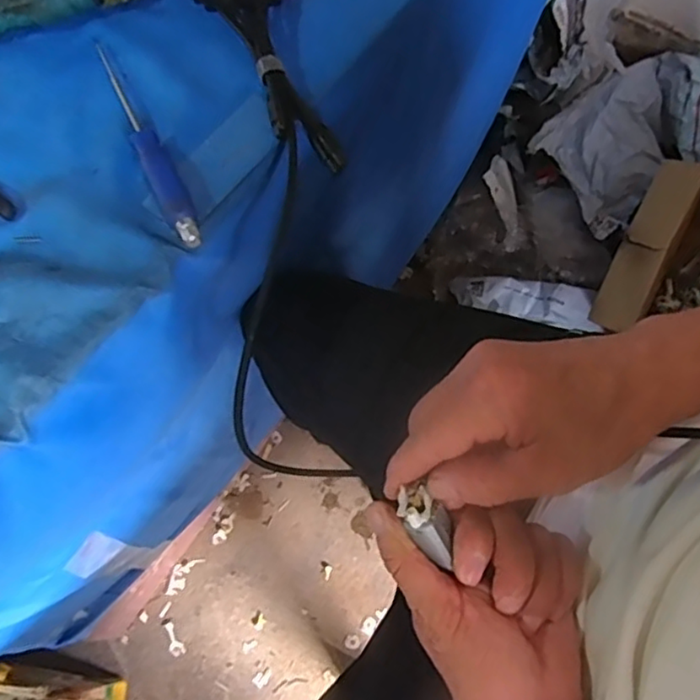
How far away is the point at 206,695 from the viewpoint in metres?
0.883

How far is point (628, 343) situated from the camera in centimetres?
27.1

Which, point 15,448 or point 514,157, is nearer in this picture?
point 15,448

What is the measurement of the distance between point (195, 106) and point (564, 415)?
33.5cm

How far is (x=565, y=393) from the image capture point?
0.249 m

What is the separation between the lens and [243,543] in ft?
3.133

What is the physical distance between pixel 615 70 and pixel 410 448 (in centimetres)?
81.6

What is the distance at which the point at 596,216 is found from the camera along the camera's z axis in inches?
37.00

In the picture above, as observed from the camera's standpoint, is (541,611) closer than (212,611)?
Yes

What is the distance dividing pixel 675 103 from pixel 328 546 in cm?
82.0

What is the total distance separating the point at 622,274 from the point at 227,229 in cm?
62.6

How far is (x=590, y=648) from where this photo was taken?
0.992 ft

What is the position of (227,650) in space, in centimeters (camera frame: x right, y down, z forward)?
(-16.9, 42.0, 90.4)

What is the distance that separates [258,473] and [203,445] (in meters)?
0.330

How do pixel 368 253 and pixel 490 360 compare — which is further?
pixel 368 253

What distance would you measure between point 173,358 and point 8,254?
0.415ft

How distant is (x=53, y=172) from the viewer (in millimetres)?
425

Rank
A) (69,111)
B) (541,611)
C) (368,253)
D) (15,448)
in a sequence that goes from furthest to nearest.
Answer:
(368,253) → (69,111) → (15,448) → (541,611)

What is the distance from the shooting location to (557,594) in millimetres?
298

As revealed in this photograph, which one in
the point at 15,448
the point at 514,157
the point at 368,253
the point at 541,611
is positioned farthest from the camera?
the point at 514,157

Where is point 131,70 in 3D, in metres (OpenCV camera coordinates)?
(-0.155, -0.199, 0.454)

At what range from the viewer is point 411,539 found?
0.973 ft

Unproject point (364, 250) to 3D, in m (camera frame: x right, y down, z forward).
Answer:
(0.019, -0.117, 0.733)
